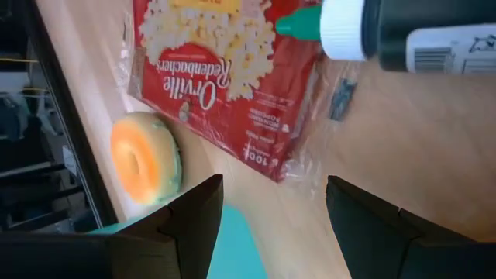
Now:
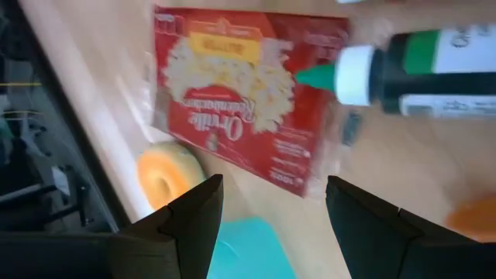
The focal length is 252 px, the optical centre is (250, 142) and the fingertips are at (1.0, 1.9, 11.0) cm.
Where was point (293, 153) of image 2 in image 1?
[269, 127]
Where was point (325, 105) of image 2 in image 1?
[311, 64]
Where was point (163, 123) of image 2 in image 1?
[138, 90]
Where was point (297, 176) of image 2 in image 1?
[272, 155]
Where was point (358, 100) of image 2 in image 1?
[350, 52]
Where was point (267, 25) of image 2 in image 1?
out of view
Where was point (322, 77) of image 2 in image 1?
[307, 23]
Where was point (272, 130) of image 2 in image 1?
[247, 97]
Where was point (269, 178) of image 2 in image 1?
[242, 157]
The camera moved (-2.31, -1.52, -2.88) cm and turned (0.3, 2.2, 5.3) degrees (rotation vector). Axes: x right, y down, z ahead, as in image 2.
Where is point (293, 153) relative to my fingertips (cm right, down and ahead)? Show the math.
In image 1: (269, 127)
Lens distortion: small
Corrected for the turn = (269, 127) rotated by (-0.3, -2.2, -5.3) degrees = (258, 127)
Shift in x = 258 − 293 = -35 px
Pixels from centre = 258 − 250 = 8 px
Depth = (focal length × move right − pixels from centre × move ahead) / shift = (252 × (-2.31) − 8 × (-2.88)) / (-35) = (-582.12 − (-23.04)) / (-35) = -559.08 / (-35) = 16.0 cm
Right of the camera = (x − centre x) × depth / focal length = (293 − 250) × 16.0 / 252 = 2.7 cm
Down from the camera = (y − centre y) × depth / focal length = (153 − 142) × 16.0 / 252 = 0.7 cm
From the fingertips = (right, down, depth) − fingertips = (2.7, 0.7, 16.0) − (1.0, 1.9, 11.0) = (1.7, -1.2, 5.0) cm
Between the fingers? no
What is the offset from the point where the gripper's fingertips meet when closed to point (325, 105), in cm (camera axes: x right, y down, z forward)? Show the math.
In image 1: (311, 64)
Lens distortion: small
Corrected for the turn = (311, 64) rotated by (-0.3, -2.2, -5.3) degrees = (293, 61)
Shift in y = 61 − 105 = -44 px
Pixels from centre = 61 − 142 = -81 px
Depth = (focal length × move down − pixels from centre × move ahead) / shift = (252 × (-1.52) − (-81) × (-2.88)) / (-44) = (-383.04 − 233.28) / (-44) = -616.32 / (-44) = 14.0 cm
Right of the camera = (x − centre x) × depth / focal length = (325 − 250) × 14.0 / 252 = 4.2 cm
Down from the camera = (y − centre y) × depth / focal length = (105 − 142) × 14.0 / 252 = -2.1 cm
From the fingertips = (right, down, depth) − fingertips = (4.2, -2.1, 14.0) − (1.0, 1.9, 11.0) = (3.2, -4.0, 3.0) cm
Between the fingers? no
